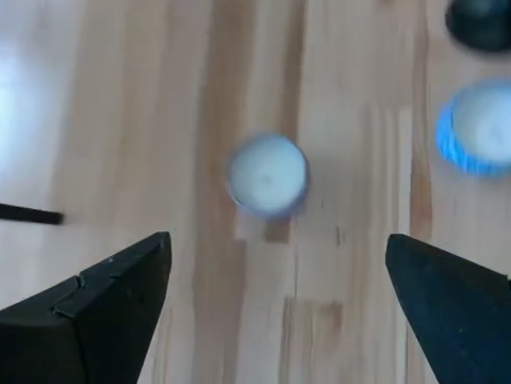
Distance from the fingertips to the pale candle cup @ x=268, y=163: 15.2 centimeters.
